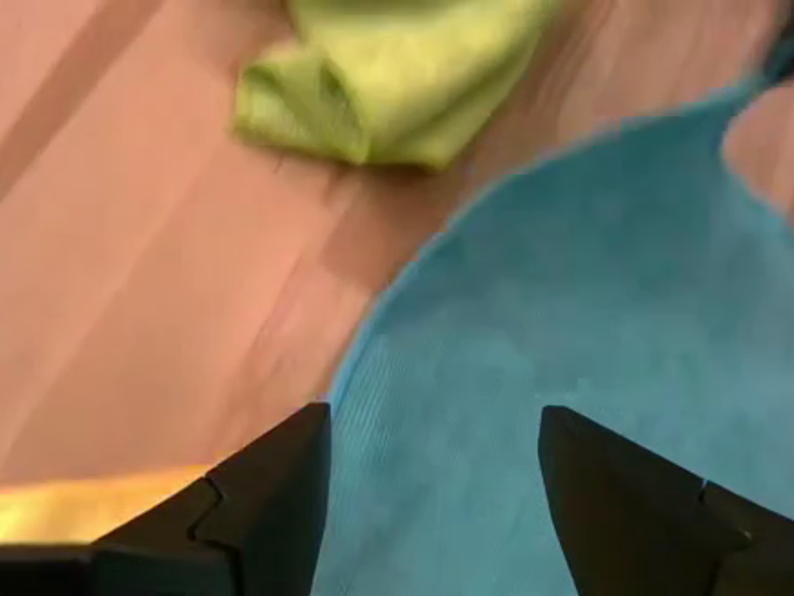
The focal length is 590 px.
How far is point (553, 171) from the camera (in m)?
0.272
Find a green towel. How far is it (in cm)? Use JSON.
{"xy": [378, 93], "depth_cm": 21.3}
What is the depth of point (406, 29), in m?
0.225
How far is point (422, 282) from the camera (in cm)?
23.8
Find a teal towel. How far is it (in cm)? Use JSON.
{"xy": [620, 297], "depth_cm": 27.5}
